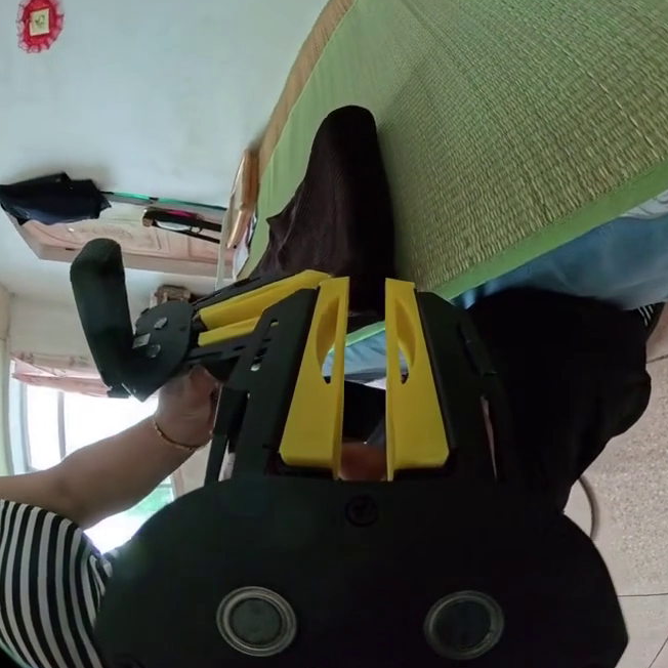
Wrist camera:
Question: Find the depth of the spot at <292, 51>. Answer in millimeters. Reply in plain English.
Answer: From where the picture was taken, the spot at <292, 51> is about 1025mm away.

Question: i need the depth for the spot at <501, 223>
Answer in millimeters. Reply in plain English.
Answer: The spot at <501, 223> is at a depth of 252mm.

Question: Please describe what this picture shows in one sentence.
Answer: The image shows black and yellow grippers, one of them at the end of a person's arm in a striped sleeve, close to dark cloth and a green-edged woven mat in a bright room.

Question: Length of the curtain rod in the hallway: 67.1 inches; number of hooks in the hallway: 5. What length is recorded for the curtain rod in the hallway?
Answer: 67.1 inches

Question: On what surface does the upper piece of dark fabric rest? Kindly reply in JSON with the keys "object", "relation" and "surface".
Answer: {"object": "dark fabric", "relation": "on", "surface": "woven mat with a green border"}

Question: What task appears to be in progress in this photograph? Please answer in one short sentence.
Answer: A person appears to be using hand-held grippers to handle dark fabric beside a bed.

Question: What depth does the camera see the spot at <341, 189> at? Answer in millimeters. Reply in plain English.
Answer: Relative to the camera, the spot at <341, 189> sits at a depth of 399mm.

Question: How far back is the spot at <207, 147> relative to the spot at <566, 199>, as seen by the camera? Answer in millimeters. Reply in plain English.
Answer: The additional distance from the camera to the spot at <207, 147>, beyond the spot at <566, 199>, is 1473mm.

